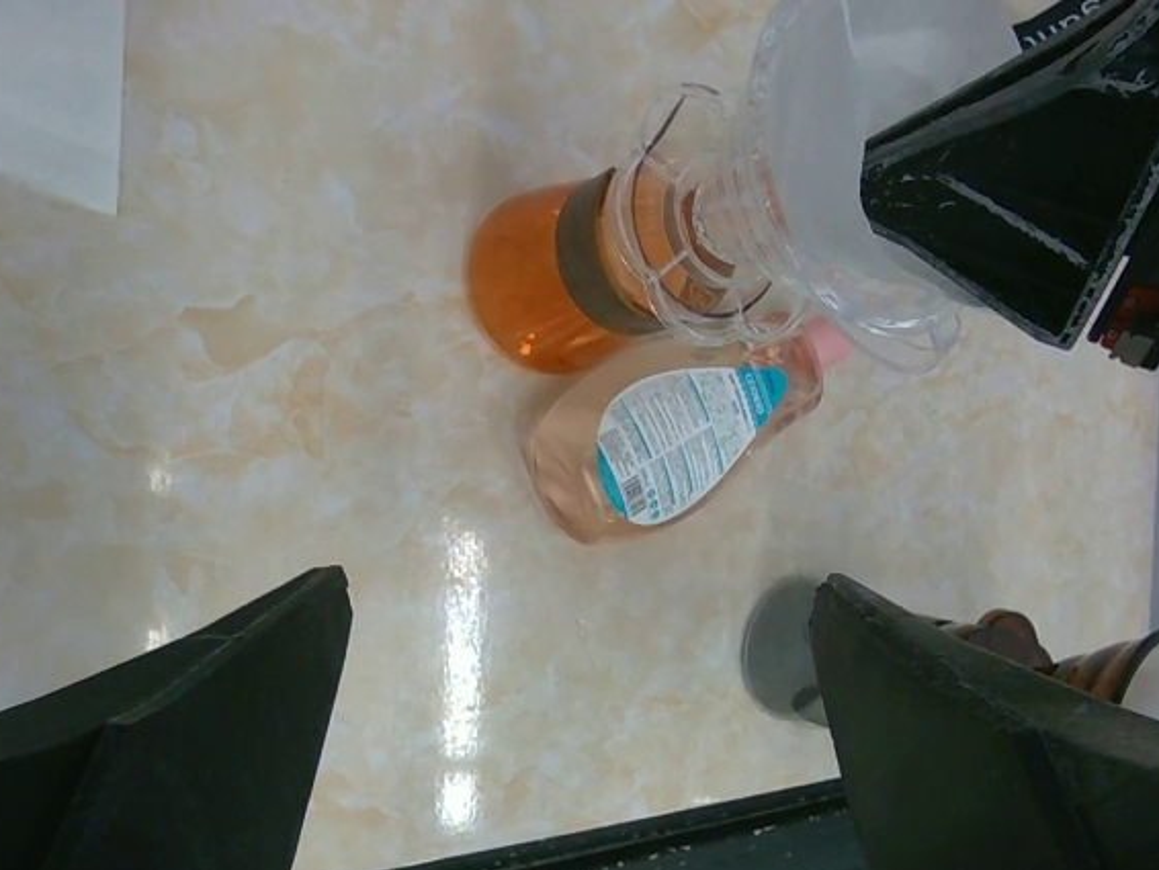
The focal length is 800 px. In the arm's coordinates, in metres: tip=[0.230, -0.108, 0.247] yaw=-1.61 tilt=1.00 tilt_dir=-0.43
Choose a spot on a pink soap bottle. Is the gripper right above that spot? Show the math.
Pink soap bottle: pixel (672, 435)
Going straight down, the gripper lands at: (308, 545)
Offset right in the image ≈ 0.158 m
Offset up in the image ≈ 0.051 m
Image right, in the arm's axes = (cos(yaw), sin(yaw)) = (cos(-1.61), sin(-1.61)) = (-0.039, -0.999)
Image up, in the arm's axes = (-sin(yaw), cos(yaw)) = (0.999, -0.039)
Move = offset right × image right + offset up × image up = 0.158 × (-0.039, -0.999) + 0.051 × (0.999, -0.039) = (0.045, -0.160) m
New position = tip + move = (0.230, -0.108) + (0.045, -0.160) = (0.275, -0.268) m
Length of the move = √(0.045² + (-0.160)²) = 0.166 m
Lined up (within 0.02 m)? 0.166 ≥ 0.02, so no
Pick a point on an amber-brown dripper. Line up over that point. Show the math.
Amber-brown dripper: pixel (1020, 639)
Going straight down, the gripper lands at: (308, 545)
Offset right in the image ≈ 0.298 m
Offset up in the image ≈ -0.047 m
Image right, in the arm's axes = (cos(yaw), sin(yaw)) = (cos(-1.61), sin(-1.61)) = (-0.039, -0.999)
Image up, in the arm's axes = (-sin(yaw), cos(yaw)) = (0.999, -0.039)
Move = offset right × image right + offset up × image up = 0.298 × (-0.039, -0.999) + (-0.047) × (0.999, -0.039) = (-0.059, -0.296) m
New position = tip + move = (0.230, -0.108) + (-0.059, -0.296) = (0.171, -0.404) m
Length of the move = √((-0.059)² + (-0.296)²) = 0.302 m
Lined up before moving (within 0.02 m)? 0.302 ≥ 0.02, so no
